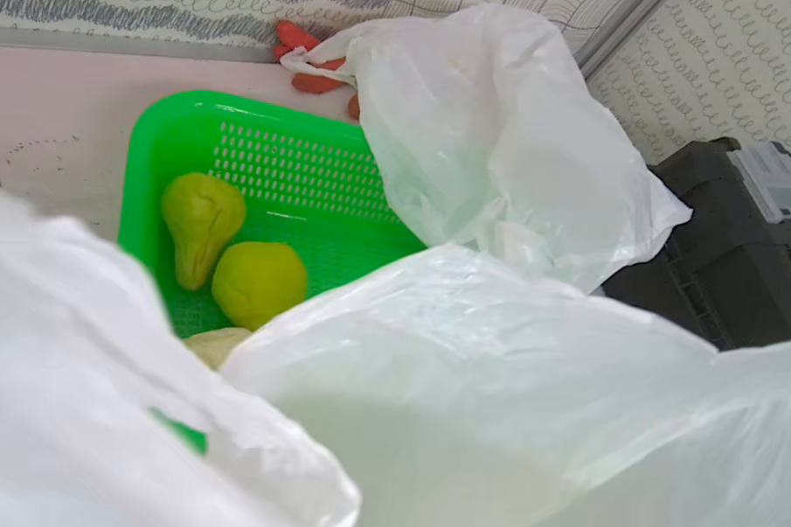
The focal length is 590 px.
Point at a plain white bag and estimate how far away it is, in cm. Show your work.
Position in the image: (517, 175)
Opposite edges: (399, 17), (599, 284)
Span in pixels = √((599 - 399)² + (284 - 17)²) = 334 px
Actual span ≈ 29.8 cm
Distance from the camera = focal length · actual span / span in pixels = 590 · 29.8 / 334 = 52.6 cm
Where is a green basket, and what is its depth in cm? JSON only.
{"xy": [296, 160], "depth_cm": 51.5}
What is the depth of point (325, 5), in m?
0.651
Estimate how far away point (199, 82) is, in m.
0.592
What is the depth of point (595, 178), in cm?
49.9
